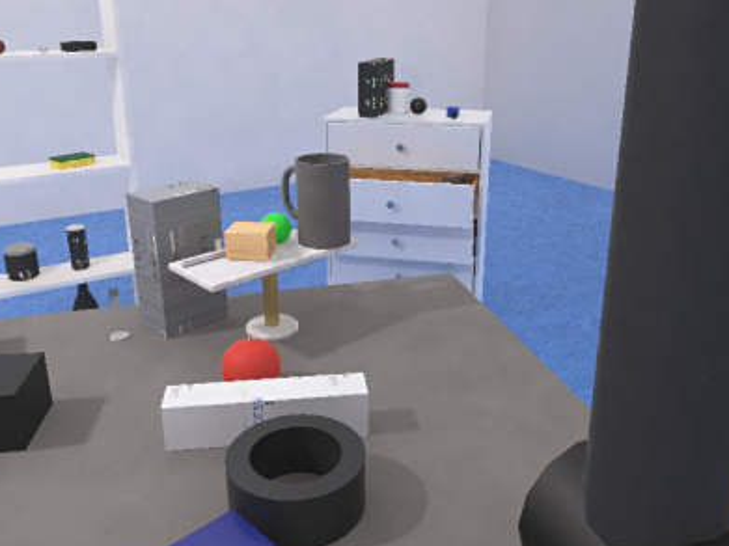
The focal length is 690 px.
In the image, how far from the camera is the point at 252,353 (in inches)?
28.43

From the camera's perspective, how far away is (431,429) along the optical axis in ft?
2.26

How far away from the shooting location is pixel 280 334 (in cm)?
86.4

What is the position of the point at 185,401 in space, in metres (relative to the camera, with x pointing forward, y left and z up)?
(0.648, 0.166, -0.118)

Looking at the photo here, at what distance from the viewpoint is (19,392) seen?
646 millimetres

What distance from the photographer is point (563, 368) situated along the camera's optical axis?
7.240ft

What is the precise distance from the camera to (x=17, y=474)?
0.63m

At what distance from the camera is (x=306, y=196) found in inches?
33.09

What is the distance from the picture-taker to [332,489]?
53.3 cm

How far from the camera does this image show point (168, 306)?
858mm
